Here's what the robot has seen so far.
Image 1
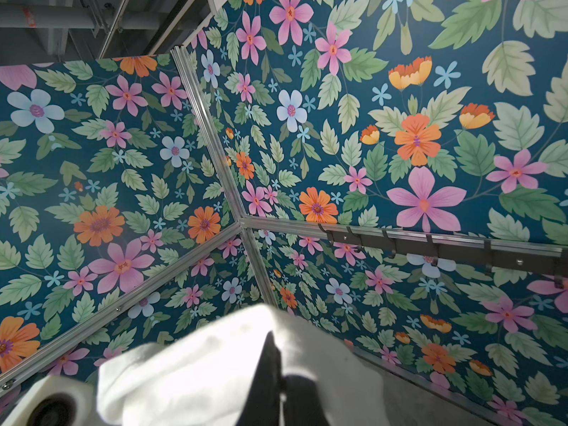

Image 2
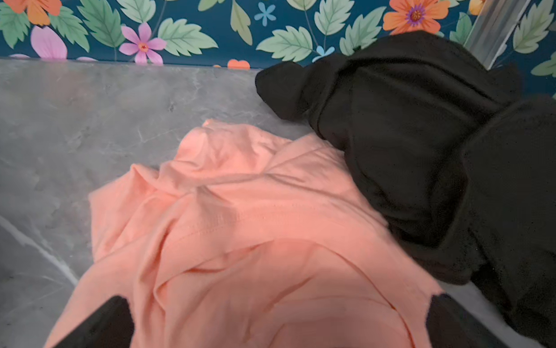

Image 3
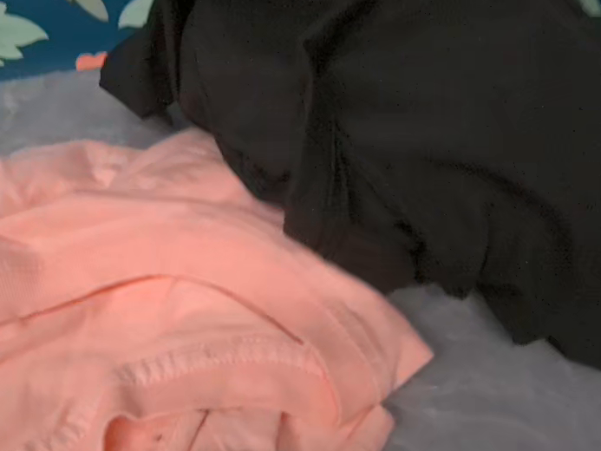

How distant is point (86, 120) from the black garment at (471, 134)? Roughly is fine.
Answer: 28 cm.
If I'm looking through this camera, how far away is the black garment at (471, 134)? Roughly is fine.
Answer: 18 cm.
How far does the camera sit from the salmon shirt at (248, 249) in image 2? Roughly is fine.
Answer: 20 cm.
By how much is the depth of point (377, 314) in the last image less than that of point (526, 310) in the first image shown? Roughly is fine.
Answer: 21 cm.
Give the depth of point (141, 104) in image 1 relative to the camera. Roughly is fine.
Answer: 65 cm.
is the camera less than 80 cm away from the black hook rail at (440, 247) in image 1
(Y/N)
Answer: Y.
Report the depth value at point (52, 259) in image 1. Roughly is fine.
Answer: 54 cm.
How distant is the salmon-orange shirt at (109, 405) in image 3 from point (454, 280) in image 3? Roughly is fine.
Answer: 12 cm.
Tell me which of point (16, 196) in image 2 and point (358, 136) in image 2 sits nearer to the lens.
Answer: Point (358, 136) in image 2.
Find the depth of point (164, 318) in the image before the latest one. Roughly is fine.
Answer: 17 cm.
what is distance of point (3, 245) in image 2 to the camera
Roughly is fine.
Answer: 22 cm.
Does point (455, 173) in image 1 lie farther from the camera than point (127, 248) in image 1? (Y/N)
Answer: N.
